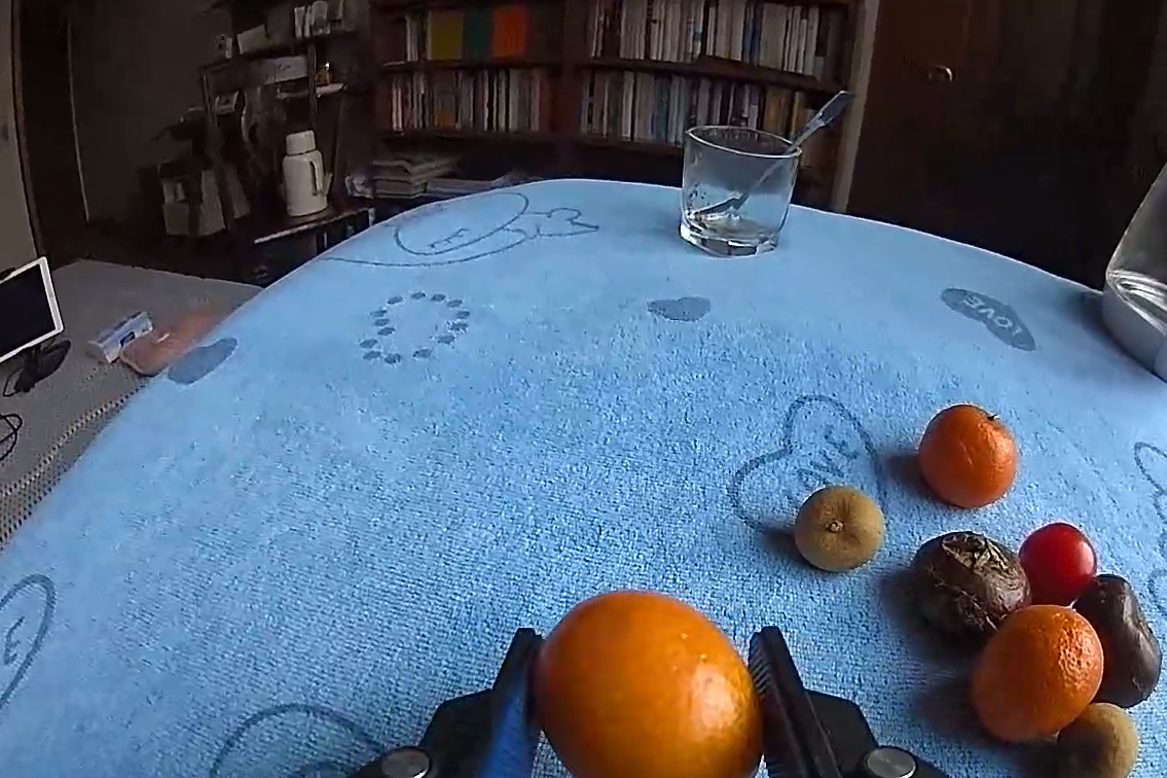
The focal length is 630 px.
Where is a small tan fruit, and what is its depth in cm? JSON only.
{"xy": [839, 521], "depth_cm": 18.0}
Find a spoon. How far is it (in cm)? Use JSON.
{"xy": [834, 107], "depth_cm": 30.9}
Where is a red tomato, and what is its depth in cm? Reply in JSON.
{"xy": [1056, 558], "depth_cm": 17.4}
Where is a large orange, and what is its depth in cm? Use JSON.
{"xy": [645, 702], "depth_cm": 9.2}
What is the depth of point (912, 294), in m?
0.363
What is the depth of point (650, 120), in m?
1.662
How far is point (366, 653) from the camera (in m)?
0.150
